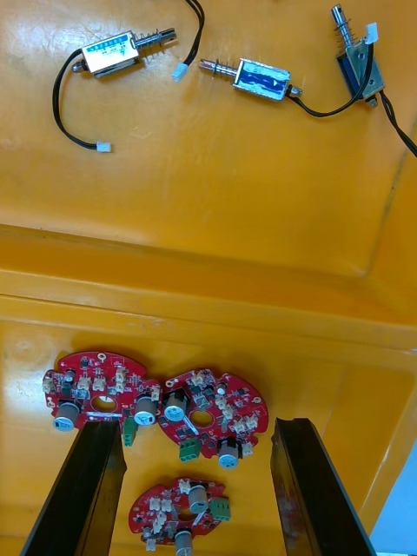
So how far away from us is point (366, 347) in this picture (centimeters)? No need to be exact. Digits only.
19

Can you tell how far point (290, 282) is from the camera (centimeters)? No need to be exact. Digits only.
22

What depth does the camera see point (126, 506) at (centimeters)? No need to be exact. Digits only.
31

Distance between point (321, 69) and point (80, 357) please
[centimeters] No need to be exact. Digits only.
25

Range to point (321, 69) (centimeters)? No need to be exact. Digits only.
21

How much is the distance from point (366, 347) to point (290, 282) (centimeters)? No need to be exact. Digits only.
6

